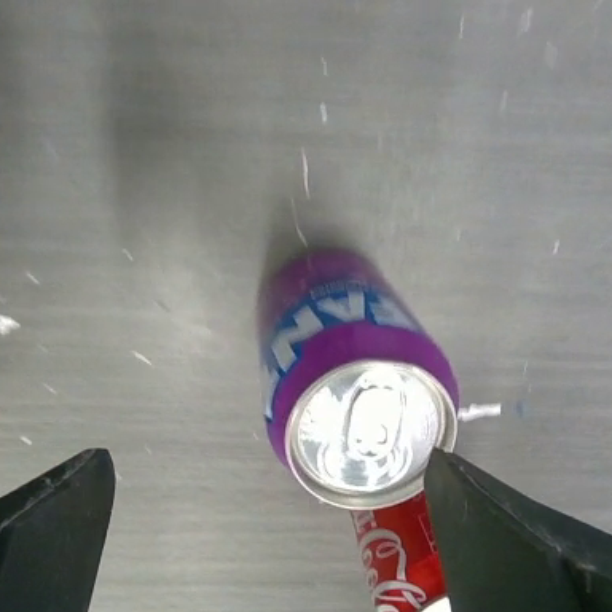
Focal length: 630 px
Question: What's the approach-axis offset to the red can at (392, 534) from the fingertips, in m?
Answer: Approximately 0.038 m.

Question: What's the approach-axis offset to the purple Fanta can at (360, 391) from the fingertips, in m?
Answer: Approximately 0.038 m.

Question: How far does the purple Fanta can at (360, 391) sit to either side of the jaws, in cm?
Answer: Estimate: 2.7 cm right.

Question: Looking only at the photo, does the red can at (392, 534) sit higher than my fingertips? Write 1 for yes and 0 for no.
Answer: 0.

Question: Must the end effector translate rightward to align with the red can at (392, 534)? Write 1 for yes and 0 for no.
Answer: 1

